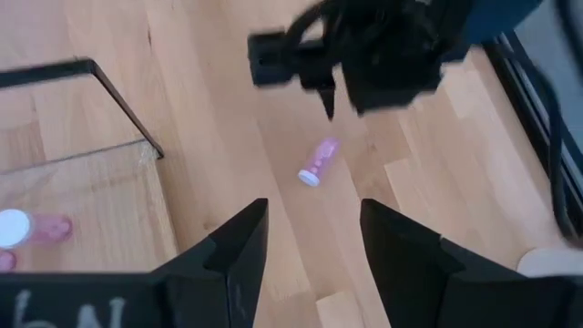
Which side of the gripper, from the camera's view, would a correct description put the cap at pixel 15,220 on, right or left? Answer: left
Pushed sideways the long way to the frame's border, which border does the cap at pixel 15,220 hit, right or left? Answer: right
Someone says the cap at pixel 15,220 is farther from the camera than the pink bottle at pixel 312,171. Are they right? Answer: no
